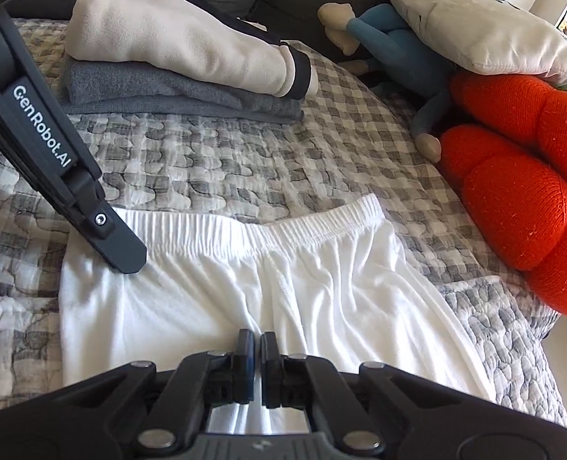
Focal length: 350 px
Question: depth from camera for the spot at pixel (506,446)
Answer: 4.5 cm

Question: Distance of the spot at pixel (67,264) from the lens?
Answer: 15.1 cm

Question: Of the two, the spot at pixel (117,273) and the spot at pixel (340,131), which one is farther back?
Answer: the spot at pixel (340,131)

Question: Compare the depth of the spot at pixel (141,380) and the spot at pixel (505,373). Which is farther?
Answer: the spot at pixel (505,373)

Question: depth of the spot at pixel (234,249)
Answer: 19.8 cm

